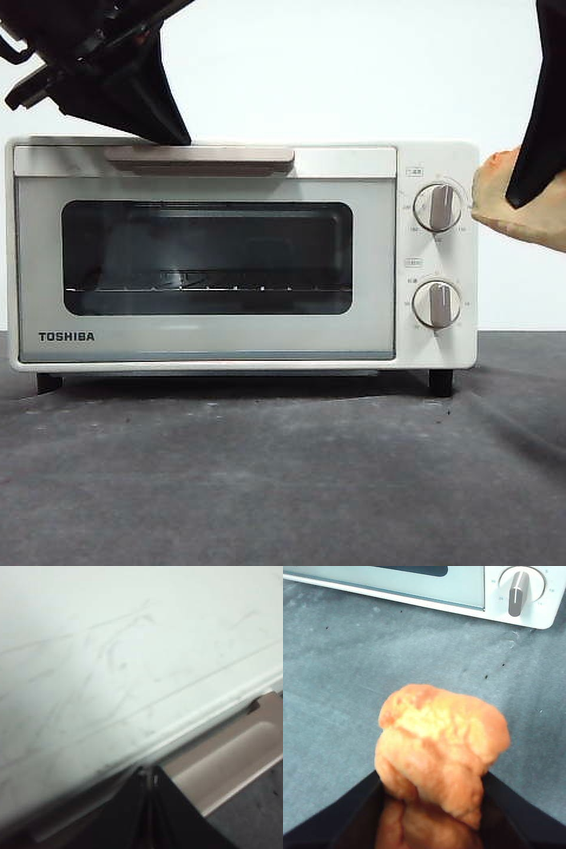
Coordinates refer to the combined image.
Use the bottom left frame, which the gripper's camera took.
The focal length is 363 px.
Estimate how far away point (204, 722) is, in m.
0.14
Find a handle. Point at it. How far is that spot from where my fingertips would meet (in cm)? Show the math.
Where the fingertips would meet: at (149, 764), depth ≈ 13.3 cm
Handle: at (244, 754), depth ≈ 14.2 cm
Forward = object depth - fingertip depth = 14.2 - 13.3 = 0.9 cm
Right of the fingertips ≈ 3.7 cm
Down from the fingertips ≈ -0.2 cm
Straight-line distance = √(forward² + right² + down²) = √(0.9² + 3.7² + (-0.2)²) = 3.8 cm
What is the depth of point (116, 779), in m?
0.12
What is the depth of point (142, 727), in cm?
12.4
